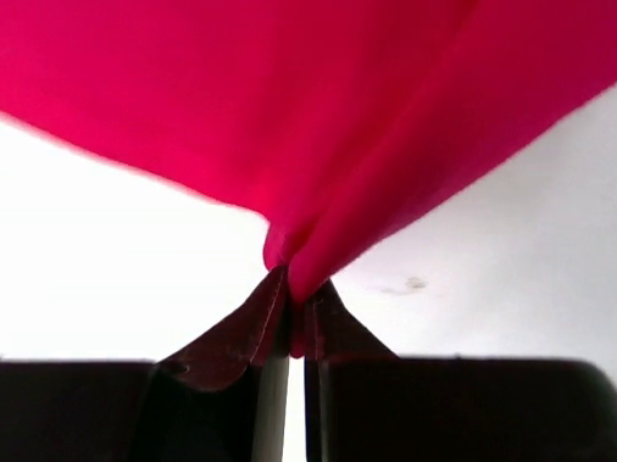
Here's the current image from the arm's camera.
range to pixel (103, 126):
17.6 cm
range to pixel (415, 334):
22.1 cm
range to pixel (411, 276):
19.6 cm
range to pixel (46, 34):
15.4 cm
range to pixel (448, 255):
18.4 cm
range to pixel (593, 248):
16.7 cm
